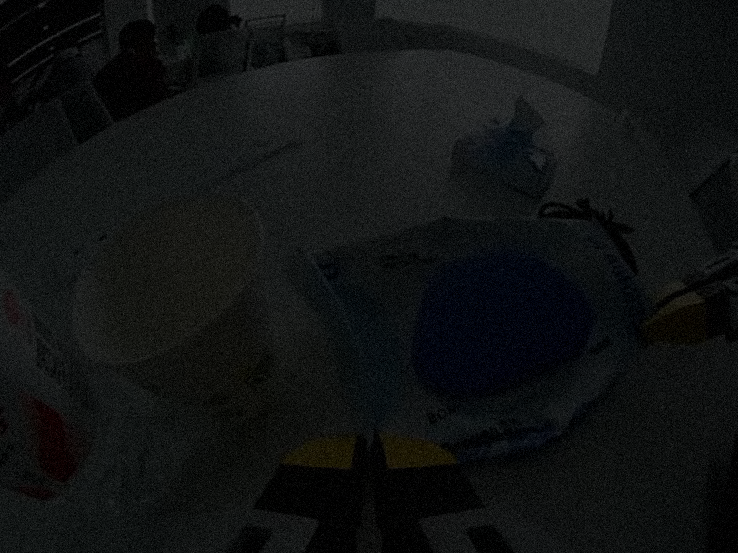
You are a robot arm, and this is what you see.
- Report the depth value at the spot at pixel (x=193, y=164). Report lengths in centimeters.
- around 30.9 cm
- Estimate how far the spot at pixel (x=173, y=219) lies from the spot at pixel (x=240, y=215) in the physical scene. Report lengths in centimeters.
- around 3.7 cm
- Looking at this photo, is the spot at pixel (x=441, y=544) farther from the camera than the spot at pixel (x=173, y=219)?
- no
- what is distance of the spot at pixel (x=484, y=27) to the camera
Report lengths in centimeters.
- around 170.9 cm
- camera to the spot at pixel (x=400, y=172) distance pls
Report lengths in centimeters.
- around 27.1 cm
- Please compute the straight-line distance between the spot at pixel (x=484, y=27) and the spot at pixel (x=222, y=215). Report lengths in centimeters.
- around 263.8 cm
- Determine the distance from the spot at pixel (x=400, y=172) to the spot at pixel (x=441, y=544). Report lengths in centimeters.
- around 27.1 cm
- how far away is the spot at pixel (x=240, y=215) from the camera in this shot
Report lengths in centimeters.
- around 10.1 cm
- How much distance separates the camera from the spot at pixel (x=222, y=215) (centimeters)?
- around 10.4 cm
